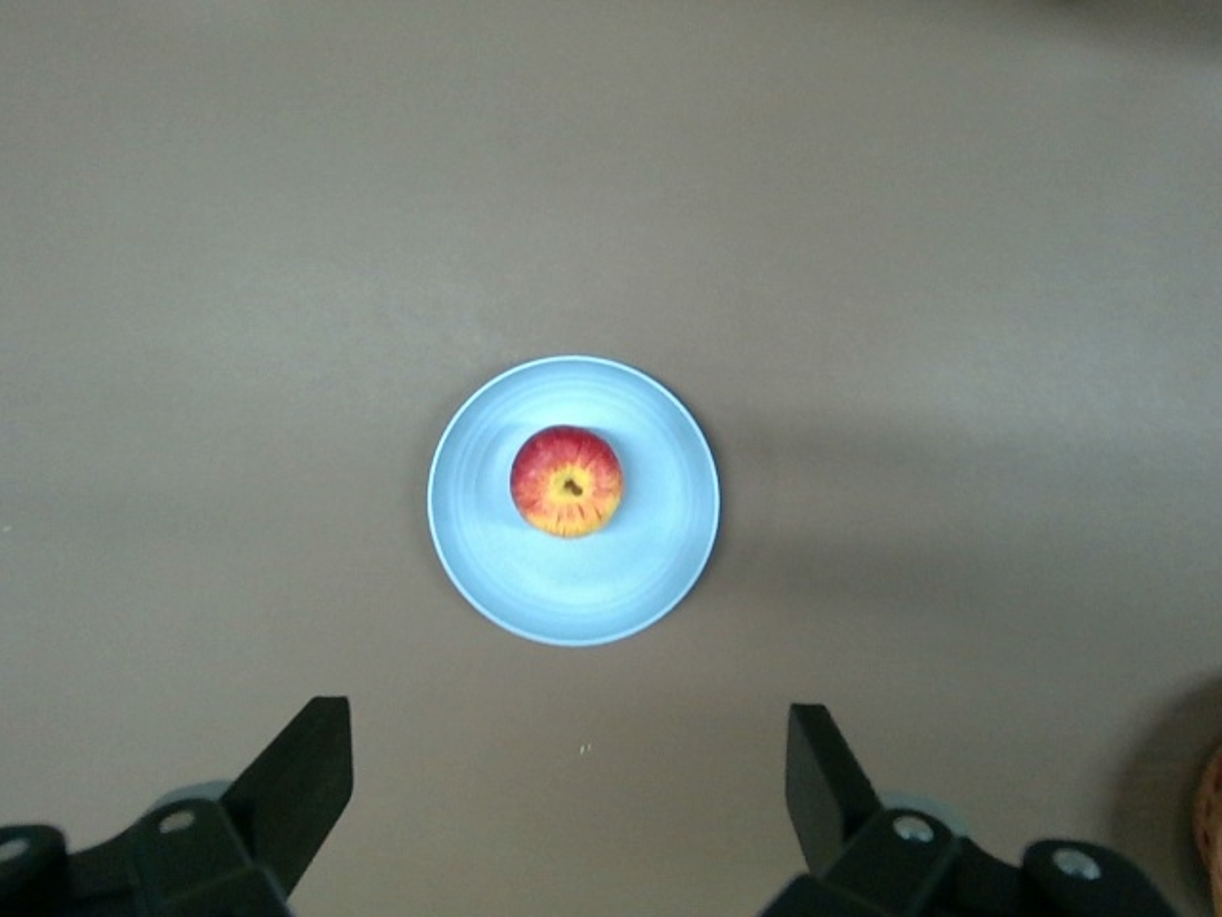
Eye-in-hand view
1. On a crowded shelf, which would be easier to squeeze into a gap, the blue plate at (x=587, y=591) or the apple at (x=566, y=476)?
the apple
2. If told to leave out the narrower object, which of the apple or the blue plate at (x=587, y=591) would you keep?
the blue plate
